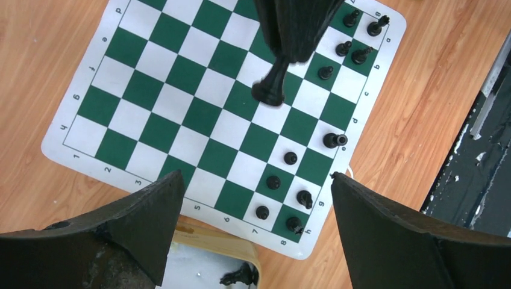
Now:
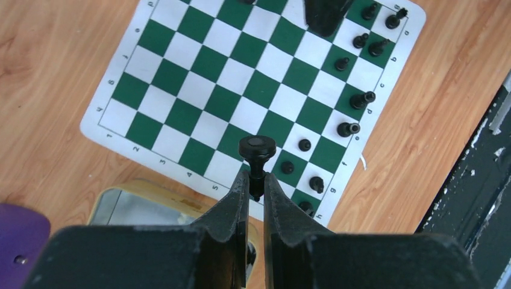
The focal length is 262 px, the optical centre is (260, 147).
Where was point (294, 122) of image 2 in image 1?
[279, 134]
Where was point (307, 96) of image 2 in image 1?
[291, 106]
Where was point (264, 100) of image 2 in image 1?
[247, 112]
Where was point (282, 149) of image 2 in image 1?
[267, 163]
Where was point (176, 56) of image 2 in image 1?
[149, 67]
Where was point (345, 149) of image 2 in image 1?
[332, 160]
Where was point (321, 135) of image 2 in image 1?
[307, 147]
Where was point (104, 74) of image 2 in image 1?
[68, 88]
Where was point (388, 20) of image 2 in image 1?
[370, 27]
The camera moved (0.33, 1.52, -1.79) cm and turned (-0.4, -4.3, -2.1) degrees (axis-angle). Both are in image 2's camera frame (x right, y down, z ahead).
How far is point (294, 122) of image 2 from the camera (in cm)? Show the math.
Match in image 1: (279, 134)
Lens distortion: small
Corrected for the turn = (279, 134) rotated by (0.4, 4.3, 2.1) degrees = (299, 133)
Disparity in y = 133 - 122 = 11 px
Pixels from centre = 133 - 147 = -14 px
Depth = (focal length * move down - pixels from centre * move ahead) / disparity = (262 * 1.52 - (-14) * (-1.79)) / 11 = (398.24 - 25.06) / 11 = 373.18 / 11 = 33.9 cm
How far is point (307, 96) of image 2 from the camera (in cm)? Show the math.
Match in image 1: (291, 106)
Lens distortion: small
Corrected for the turn = (291, 106) rotated by (0.4, 4.3, 2.1) degrees = (313, 105)
Disparity in y = 105 - 96 = 9 px, too small to triangulate
Depth by eye ~ 32.9 cm
